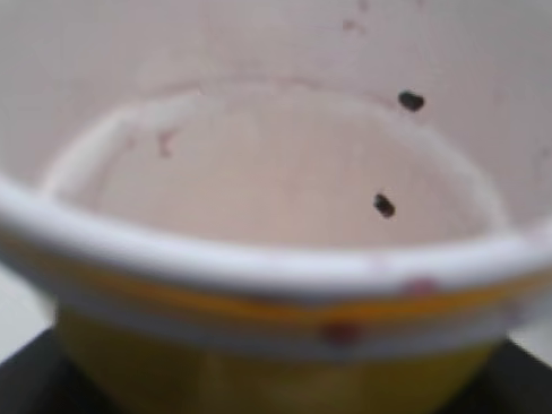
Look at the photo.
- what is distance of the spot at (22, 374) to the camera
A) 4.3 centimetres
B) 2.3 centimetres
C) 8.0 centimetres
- C
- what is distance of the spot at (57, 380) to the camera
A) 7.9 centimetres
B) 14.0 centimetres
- A
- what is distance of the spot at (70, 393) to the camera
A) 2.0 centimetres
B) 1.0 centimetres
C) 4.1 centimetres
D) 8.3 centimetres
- D
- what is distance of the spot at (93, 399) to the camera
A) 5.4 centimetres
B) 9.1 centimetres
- B
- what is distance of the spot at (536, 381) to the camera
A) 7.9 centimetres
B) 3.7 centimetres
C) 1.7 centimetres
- A
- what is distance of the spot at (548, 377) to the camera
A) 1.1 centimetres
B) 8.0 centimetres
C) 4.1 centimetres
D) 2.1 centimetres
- B
